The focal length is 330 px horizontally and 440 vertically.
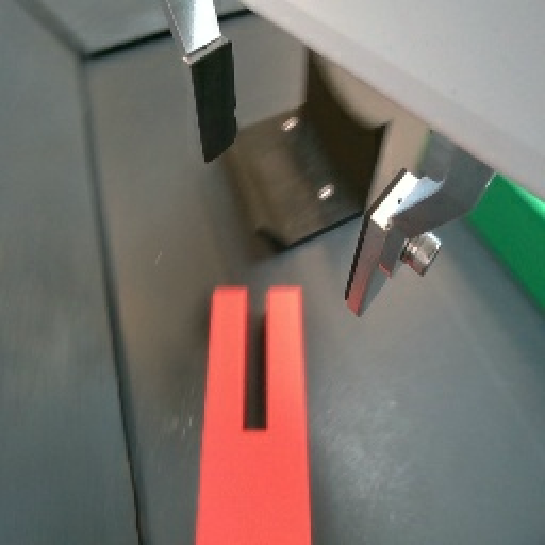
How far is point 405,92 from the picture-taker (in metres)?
0.064

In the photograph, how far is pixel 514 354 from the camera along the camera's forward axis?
0.241 meters

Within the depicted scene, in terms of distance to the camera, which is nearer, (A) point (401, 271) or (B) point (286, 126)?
(A) point (401, 271)

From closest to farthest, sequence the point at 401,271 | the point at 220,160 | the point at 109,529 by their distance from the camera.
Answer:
the point at 109,529 → the point at 401,271 → the point at 220,160

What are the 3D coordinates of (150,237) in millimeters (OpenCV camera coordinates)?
(-102, -23, 292)

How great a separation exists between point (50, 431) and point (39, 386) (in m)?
0.022

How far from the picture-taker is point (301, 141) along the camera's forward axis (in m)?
0.328

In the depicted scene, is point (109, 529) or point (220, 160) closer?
point (109, 529)

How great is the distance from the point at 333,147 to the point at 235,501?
23.5 centimetres

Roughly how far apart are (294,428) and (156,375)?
0.347 ft

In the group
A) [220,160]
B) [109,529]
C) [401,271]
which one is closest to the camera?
[109,529]

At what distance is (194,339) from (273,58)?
28.3cm

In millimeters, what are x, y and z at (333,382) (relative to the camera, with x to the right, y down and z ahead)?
(48, 59, 236)

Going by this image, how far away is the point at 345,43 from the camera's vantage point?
0.070m

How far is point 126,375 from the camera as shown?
241 millimetres

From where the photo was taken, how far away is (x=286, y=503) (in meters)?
0.183

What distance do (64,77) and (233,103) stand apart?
11.69 inches

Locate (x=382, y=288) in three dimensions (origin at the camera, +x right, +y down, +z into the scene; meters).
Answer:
(0.093, 0.010, 0.266)

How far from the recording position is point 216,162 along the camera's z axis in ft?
1.080

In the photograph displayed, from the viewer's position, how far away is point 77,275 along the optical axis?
24.7 centimetres

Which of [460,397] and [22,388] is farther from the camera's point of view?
[460,397]

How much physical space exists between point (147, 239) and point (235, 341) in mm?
121

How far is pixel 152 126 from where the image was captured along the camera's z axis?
13.87 inches
